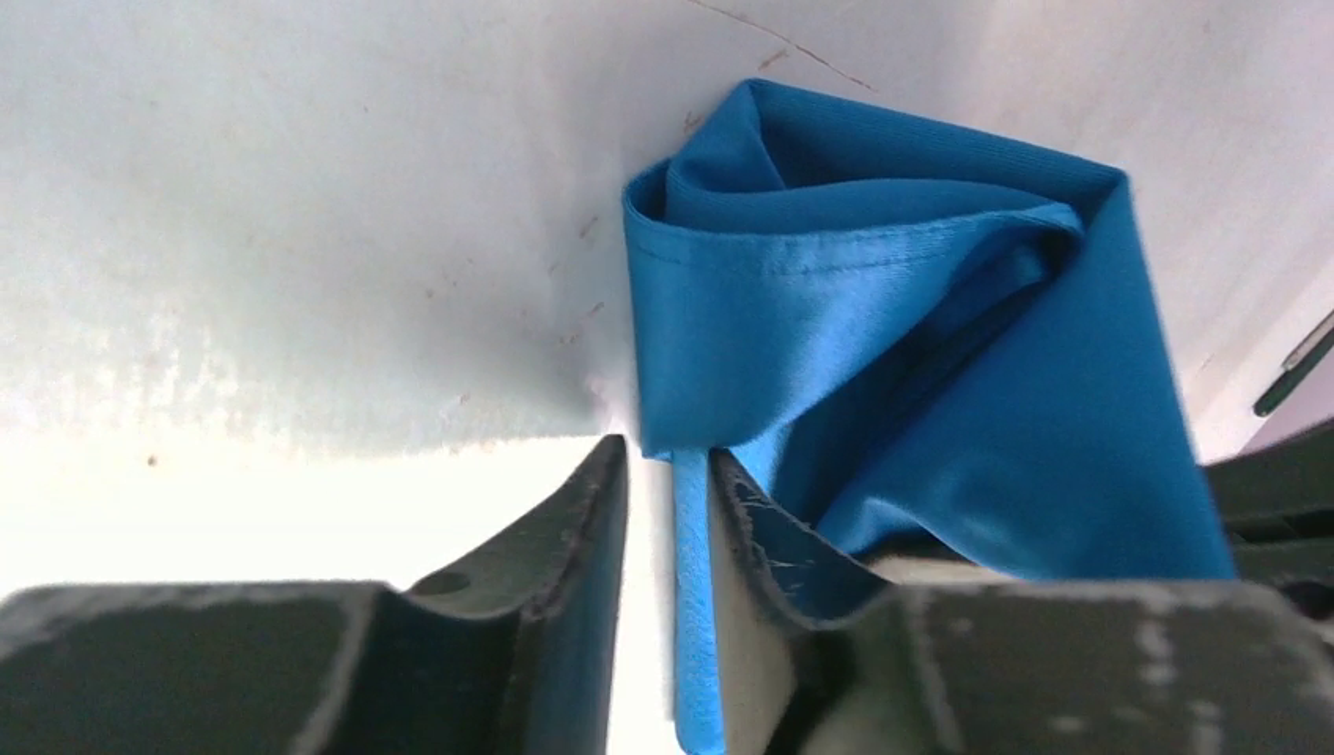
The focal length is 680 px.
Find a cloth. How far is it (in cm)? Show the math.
Location: (900, 337)
Edge pixels: (643, 441), (1152, 301)
Size in the image = √((1152 − 643)² + (441 − 301)²) = 528 px
Physical size ≈ 9.8 cm
Distance from the camera = focal length × physical size / size in the image = 680 × 9.8 / 528 = 12.6 cm
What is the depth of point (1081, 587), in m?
0.03
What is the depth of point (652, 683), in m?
0.24
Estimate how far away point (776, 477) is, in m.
0.15
